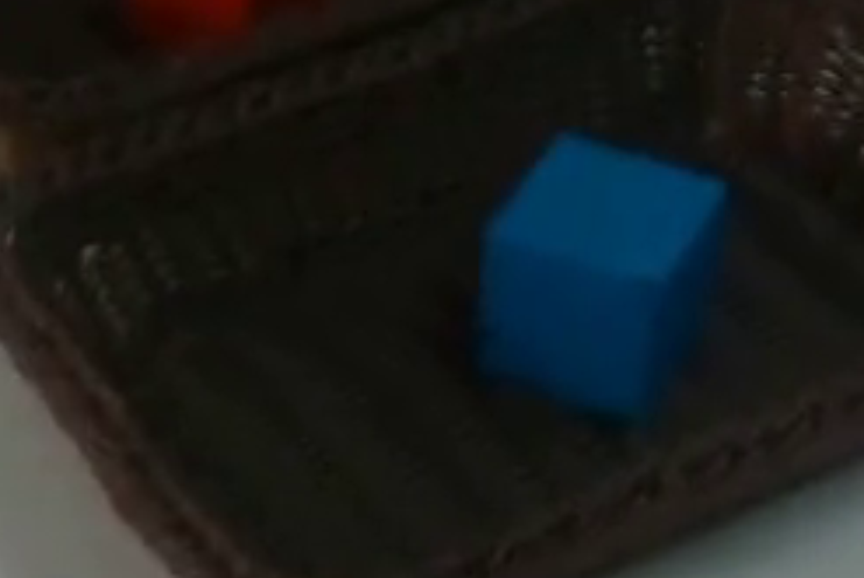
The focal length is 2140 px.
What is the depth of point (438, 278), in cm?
62.6
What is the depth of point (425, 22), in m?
0.633
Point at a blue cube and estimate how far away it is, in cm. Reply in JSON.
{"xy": [599, 257], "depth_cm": 55.3}
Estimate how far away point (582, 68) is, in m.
0.649
